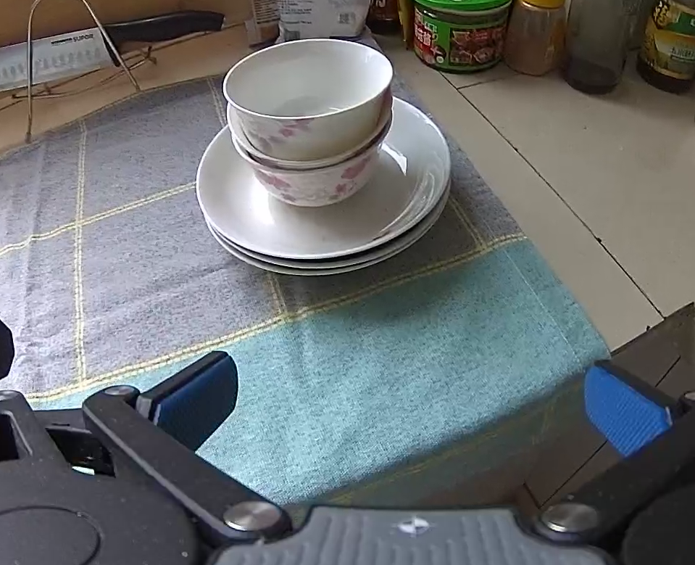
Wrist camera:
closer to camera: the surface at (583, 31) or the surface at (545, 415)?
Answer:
the surface at (545, 415)
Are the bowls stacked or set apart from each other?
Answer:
Stacked together
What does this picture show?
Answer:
A gripper faces a stack of white plates with floral bowls on top, resting on a grey and teal cloth, with a knife and some jars and other containers behind.
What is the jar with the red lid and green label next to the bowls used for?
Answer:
The jar with the green label has a green lid, not a red one, and its label suggests it holds some kind of food.
